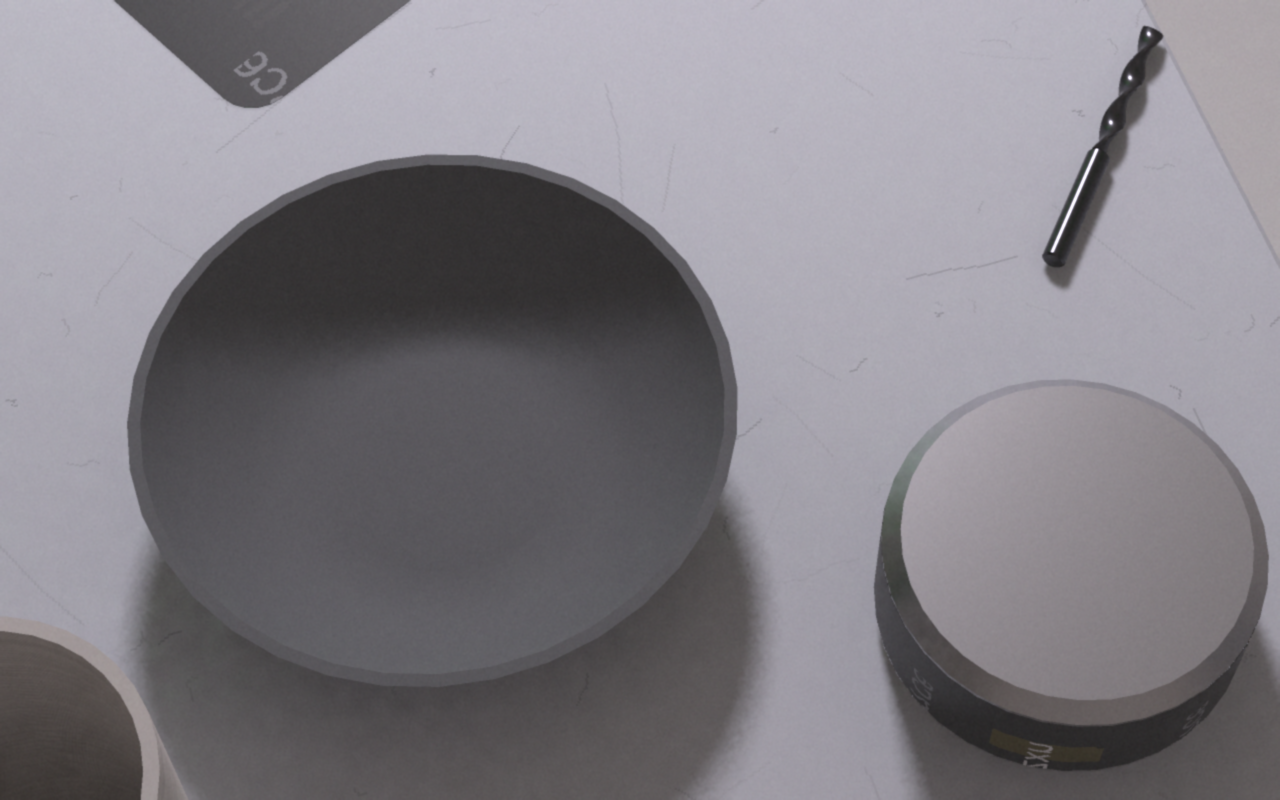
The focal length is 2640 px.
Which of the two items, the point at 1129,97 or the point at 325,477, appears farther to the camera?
the point at 1129,97

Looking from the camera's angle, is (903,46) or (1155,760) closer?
(1155,760)

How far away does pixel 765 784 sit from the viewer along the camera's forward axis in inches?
23.13

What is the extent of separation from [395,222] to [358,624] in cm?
10.3

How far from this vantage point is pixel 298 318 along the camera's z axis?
2.087ft

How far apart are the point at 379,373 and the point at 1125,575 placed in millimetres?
186

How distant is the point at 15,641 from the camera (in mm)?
498

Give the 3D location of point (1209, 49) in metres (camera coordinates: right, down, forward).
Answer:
(0.321, -0.198, 1.487)

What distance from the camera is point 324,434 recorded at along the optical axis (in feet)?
2.063

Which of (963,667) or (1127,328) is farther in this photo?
(1127,328)

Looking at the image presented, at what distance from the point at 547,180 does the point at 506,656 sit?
0.394 ft

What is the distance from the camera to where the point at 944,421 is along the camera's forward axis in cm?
59.5

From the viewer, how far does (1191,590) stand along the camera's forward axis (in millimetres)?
571

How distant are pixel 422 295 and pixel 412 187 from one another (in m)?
0.027

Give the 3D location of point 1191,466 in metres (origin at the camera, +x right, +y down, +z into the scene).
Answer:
(0.123, 0.015, 0.586)

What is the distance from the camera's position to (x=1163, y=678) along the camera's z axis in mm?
561

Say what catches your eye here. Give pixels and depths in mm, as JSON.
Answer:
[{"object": "can", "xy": [1068, 574], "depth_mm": 573}]

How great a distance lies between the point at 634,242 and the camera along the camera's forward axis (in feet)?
2.051
